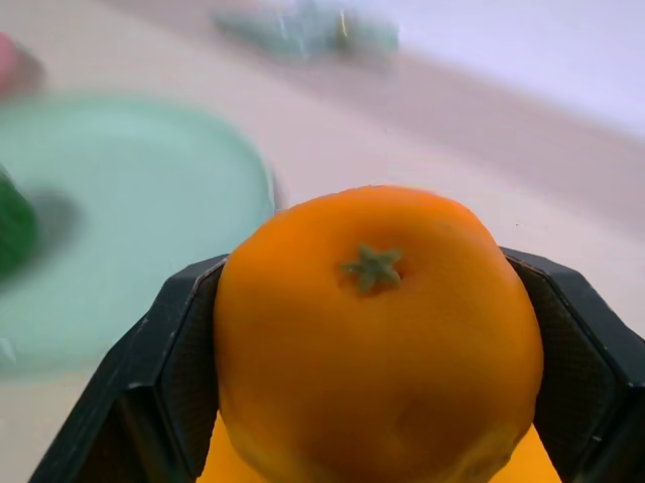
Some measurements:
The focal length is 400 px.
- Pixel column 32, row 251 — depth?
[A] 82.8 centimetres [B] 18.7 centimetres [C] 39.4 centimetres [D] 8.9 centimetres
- B
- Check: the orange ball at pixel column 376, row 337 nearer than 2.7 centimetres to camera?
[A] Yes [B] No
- B
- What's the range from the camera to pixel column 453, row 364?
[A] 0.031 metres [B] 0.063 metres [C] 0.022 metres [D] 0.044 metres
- B
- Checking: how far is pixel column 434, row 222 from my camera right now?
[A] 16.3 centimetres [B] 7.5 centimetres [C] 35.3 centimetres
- B
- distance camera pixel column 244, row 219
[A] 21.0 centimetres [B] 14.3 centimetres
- A
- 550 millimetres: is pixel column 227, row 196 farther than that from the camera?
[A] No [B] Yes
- A
